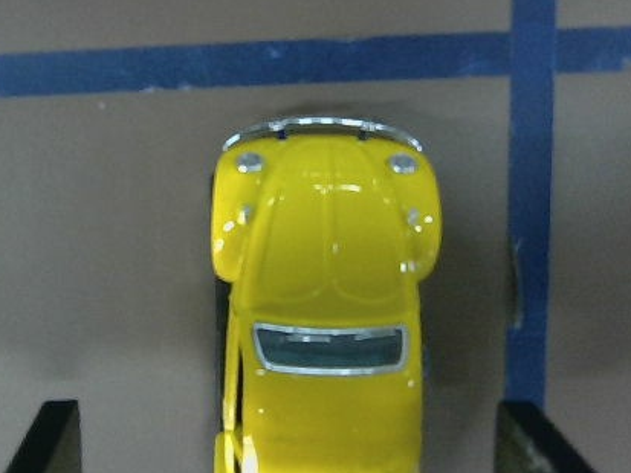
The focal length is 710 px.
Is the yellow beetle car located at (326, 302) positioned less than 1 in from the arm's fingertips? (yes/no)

no

